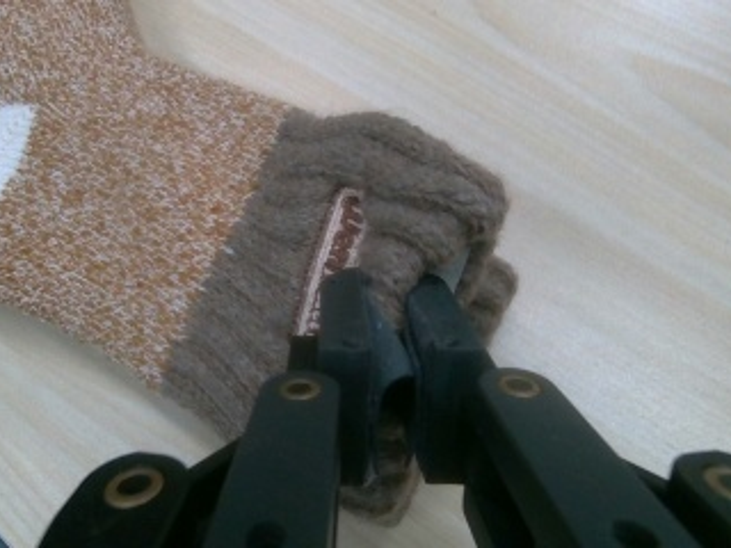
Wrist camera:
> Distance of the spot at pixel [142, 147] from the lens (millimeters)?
162 mm
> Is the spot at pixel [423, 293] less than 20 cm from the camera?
yes
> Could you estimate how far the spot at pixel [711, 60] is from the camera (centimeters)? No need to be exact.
18 cm
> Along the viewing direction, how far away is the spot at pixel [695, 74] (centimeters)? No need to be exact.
18 cm
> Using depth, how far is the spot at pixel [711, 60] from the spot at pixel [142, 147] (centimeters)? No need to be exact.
20 cm
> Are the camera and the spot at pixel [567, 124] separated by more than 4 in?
yes
